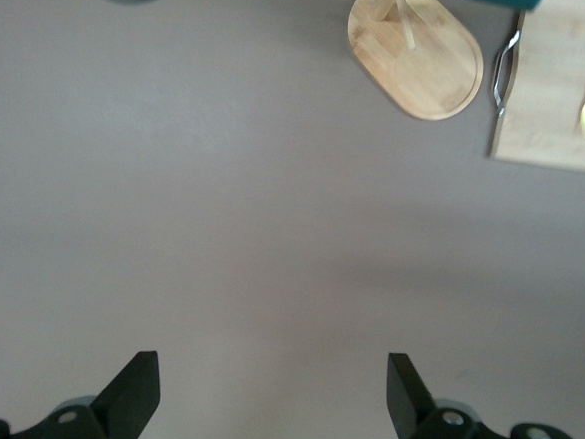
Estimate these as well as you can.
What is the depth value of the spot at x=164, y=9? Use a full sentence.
The camera sees the spot at x=164, y=9 at a depth of 56 cm.

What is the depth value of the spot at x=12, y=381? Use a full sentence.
The camera sees the spot at x=12, y=381 at a depth of 65 cm.

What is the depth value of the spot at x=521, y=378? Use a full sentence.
The camera sees the spot at x=521, y=378 at a depth of 64 cm.

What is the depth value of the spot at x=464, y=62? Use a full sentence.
The camera sees the spot at x=464, y=62 at a depth of 56 cm.

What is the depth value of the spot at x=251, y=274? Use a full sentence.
The camera sees the spot at x=251, y=274 at a depth of 62 cm.

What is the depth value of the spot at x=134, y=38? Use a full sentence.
The camera sees the spot at x=134, y=38 at a depth of 57 cm.

